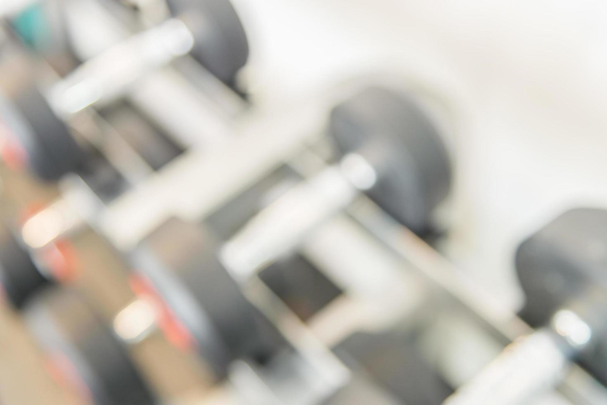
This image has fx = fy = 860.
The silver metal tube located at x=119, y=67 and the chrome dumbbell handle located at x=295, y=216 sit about 24 cm from each other.
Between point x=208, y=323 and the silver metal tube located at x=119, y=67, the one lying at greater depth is the silver metal tube located at x=119, y=67.
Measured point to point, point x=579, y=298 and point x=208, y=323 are 24 cm apart.
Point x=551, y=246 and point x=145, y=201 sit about 30 cm from each other.
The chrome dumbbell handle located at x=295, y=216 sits 63 cm from the camera.
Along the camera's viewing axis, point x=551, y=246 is 56 cm out.
